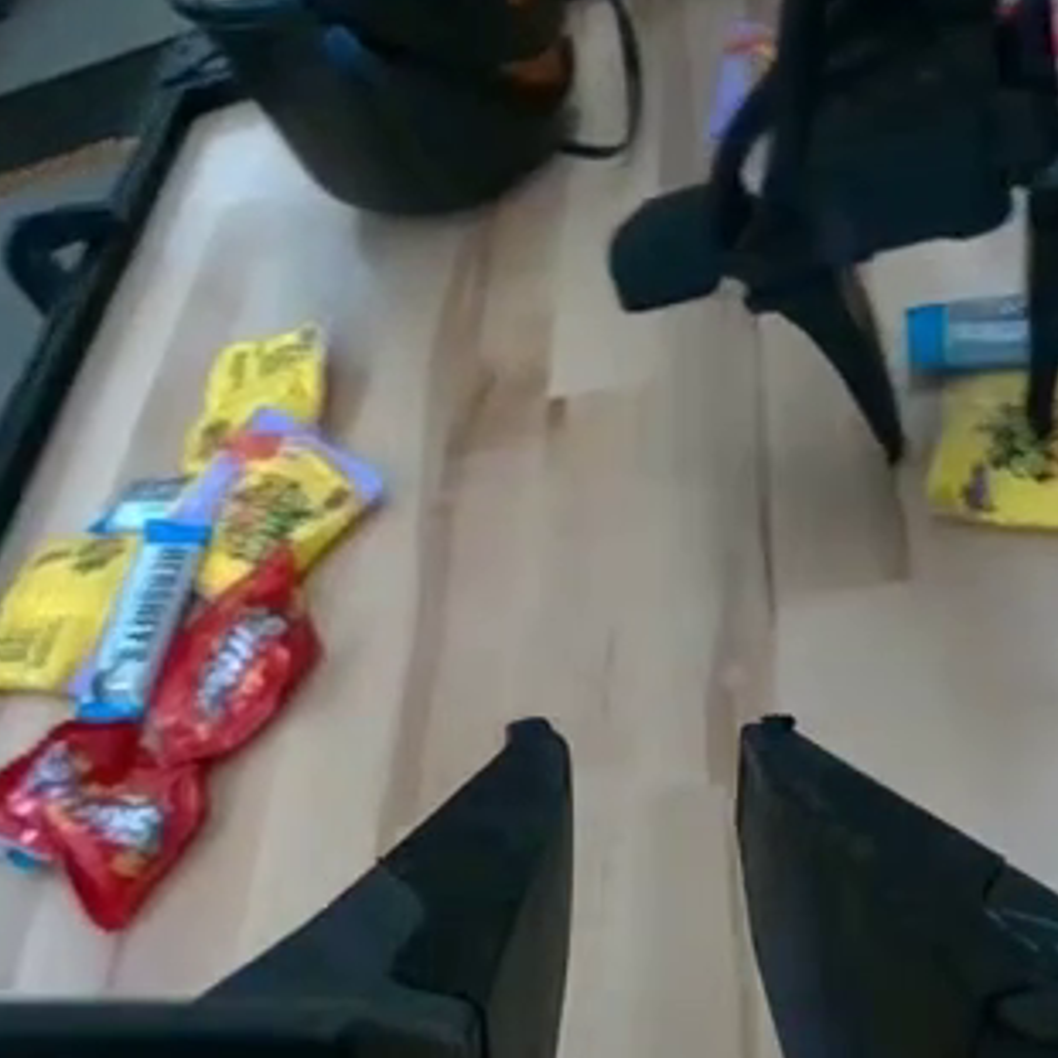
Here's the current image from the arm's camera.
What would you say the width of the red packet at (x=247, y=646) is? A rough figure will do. Roughly 8 centimetres
